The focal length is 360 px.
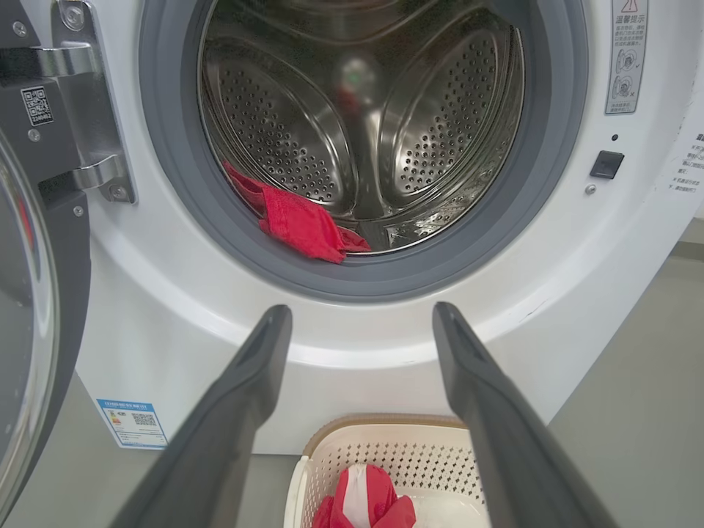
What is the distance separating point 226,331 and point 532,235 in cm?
32.3

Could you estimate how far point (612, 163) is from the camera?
277 millimetres

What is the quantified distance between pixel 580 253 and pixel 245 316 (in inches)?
13.52

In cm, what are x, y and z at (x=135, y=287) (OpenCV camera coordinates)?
(-20.7, 2.2, 34.1)

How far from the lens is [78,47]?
237 mm

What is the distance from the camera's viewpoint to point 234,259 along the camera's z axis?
35.6 cm

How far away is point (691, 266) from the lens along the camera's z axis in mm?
1121

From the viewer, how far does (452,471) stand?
0.459m

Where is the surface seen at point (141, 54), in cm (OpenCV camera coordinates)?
(-14.8, -14.8, 25.4)

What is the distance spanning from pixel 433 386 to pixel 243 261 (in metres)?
0.259

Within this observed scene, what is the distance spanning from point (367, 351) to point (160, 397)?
0.838 ft

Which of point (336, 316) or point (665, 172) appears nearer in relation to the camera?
point (665, 172)

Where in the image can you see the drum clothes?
(299, 220)

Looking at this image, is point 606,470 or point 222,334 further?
point 606,470

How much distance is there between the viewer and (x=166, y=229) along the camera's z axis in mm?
332

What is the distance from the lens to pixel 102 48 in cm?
24.5

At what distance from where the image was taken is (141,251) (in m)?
0.339

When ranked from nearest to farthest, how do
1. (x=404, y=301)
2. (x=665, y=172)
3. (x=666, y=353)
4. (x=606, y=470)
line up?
(x=665, y=172)
(x=404, y=301)
(x=606, y=470)
(x=666, y=353)
